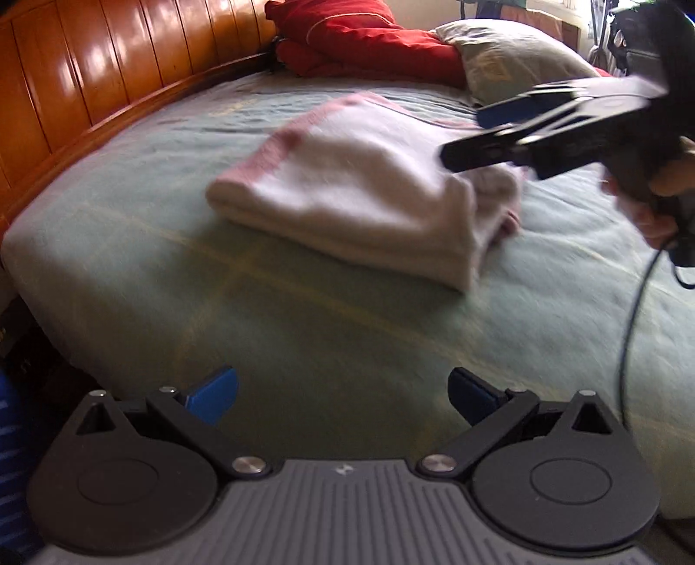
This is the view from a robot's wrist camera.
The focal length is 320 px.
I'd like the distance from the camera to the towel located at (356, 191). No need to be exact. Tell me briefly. Around 0.22 meters.
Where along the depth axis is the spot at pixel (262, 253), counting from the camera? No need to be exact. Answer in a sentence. It's about 0.23 meters away.
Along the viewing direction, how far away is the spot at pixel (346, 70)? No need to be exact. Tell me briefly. Around 0.71 meters.
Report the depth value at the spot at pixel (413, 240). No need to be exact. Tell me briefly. 0.18 meters.
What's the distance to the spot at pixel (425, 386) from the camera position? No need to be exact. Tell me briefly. 0.16 meters, roughly.
